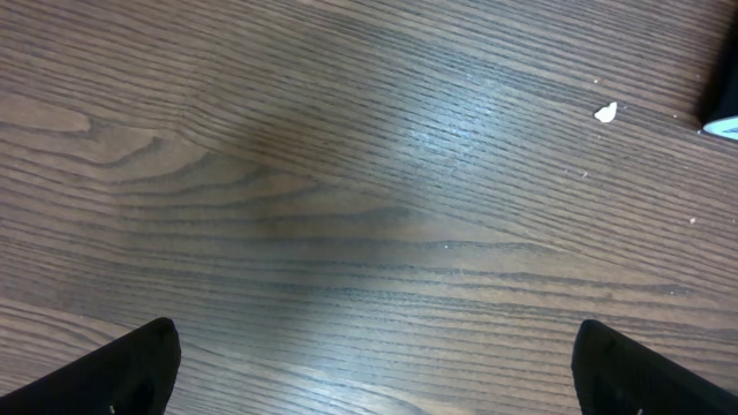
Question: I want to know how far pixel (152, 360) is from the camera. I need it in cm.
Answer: Close to 8.3 centimetres.

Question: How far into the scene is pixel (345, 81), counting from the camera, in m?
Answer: Approximately 0.204 metres.

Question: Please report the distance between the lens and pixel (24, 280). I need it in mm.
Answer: Roughly 225 millimetres from the viewpoint.

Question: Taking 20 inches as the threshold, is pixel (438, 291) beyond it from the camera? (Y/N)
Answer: N.

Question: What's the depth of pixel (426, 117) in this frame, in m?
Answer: Looks like 0.209 metres.

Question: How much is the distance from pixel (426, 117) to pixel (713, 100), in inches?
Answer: Roughly 6.4 inches in a straight line.

